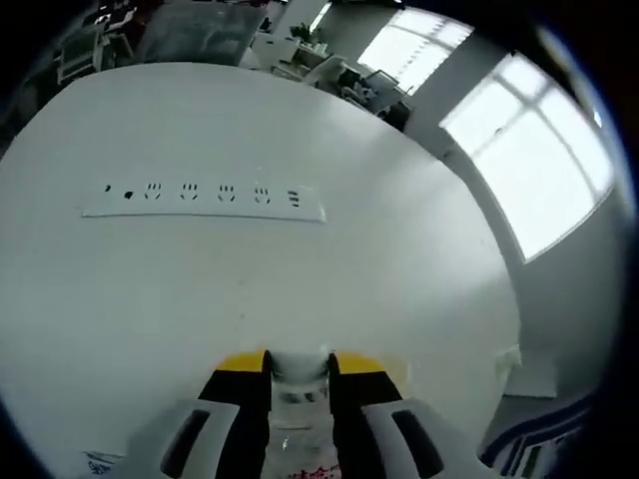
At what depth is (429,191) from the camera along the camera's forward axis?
0.441 metres

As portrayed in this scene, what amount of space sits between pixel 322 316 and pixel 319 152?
0.253 m

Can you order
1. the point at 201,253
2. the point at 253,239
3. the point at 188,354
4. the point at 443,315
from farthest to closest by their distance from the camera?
1. the point at 443,315
2. the point at 253,239
3. the point at 201,253
4. the point at 188,354

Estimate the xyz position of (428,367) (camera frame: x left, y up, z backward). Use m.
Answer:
(-0.157, -0.156, -0.223)

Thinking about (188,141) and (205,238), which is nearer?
(205,238)

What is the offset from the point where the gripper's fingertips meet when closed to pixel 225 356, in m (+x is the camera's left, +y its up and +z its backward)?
(0.070, -0.037, -0.026)

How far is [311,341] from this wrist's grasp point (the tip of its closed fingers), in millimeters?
69

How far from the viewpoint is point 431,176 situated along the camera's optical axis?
501 millimetres

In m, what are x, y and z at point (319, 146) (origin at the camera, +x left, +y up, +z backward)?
(-0.011, 0.176, -0.324)

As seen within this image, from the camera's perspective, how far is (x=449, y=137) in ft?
5.051

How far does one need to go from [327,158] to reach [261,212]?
0.164 meters

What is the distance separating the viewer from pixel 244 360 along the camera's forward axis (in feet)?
0.289

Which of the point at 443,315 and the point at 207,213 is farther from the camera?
the point at 443,315

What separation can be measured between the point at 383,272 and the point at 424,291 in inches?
3.31

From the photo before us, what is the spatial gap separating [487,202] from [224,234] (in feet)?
6.694

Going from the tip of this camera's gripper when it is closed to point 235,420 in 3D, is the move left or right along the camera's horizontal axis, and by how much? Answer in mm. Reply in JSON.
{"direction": "left", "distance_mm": 22}

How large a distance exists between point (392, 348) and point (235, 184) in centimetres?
26.4

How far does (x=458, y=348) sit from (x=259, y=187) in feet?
1.272

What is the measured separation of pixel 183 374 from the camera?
128 mm

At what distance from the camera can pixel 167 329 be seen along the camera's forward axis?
0.454 ft

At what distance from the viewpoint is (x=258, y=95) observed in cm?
34.1

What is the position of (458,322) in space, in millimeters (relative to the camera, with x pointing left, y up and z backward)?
(-252, -122, -287)

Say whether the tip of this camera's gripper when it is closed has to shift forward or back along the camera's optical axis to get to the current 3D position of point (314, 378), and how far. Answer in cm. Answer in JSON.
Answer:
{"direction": "back", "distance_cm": 3.2}

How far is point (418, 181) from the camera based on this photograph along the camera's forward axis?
1.426 ft

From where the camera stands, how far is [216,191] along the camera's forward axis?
212mm

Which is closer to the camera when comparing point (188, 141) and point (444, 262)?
point (188, 141)

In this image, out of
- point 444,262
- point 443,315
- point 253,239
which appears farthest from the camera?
point 444,262
